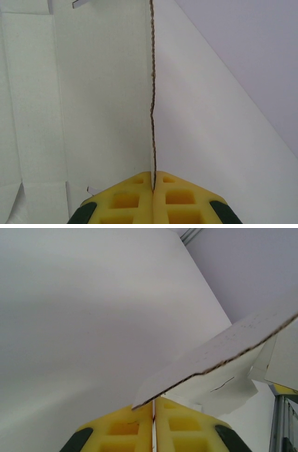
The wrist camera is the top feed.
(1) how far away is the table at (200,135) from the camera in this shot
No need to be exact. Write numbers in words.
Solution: Thirteen inches.
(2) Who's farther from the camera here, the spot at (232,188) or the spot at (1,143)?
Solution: The spot at (232,188).
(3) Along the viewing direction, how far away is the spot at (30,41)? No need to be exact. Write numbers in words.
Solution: Five inches.
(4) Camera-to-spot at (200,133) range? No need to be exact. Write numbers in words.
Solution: Thirteen inches.
